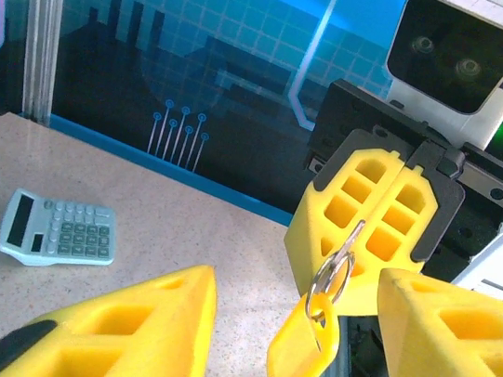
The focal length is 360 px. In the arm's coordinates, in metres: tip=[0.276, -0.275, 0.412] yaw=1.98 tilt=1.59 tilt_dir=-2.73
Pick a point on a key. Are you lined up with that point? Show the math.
Key: at (353, 234)
Spot straight below the gripper: below the image
Error right in the image ~ 0.021 m
Error up in the image ~ 0.031 m
Image right, in the arm's axes = (cos(yaw), sin(yaw)) = (cos(1.98), sin(1.98)) = (-0.398, 0.917)
Image up, in the arm's axes = (-sin(yaw), cos(yaw)) = (-0.917, -0.398)
Move = error right * image right + error up * image up = 0.021 * (-0.398, 0.917) + 0.031 * (-0.917, -0.398) = (-0.037, 0.007) m
Target = tip + move = (0.276, -0.275) + (-0.037, 0.007) = (0.239, -0.268) m
Length of the move = sqrt((-0.037)**2 + 0.007**2) = 0.038 m
Lined up (within 0.02 m)? 0.038 >= 0.02, so no
